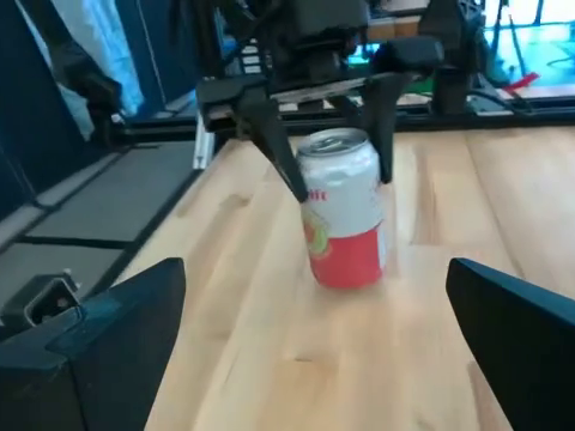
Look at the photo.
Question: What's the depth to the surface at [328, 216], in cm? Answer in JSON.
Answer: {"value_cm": 28.1}

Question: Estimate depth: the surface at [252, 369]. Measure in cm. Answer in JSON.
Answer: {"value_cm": 28.6}

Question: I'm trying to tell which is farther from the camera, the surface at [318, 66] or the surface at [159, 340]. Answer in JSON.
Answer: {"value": "surface at [318, 66]"}

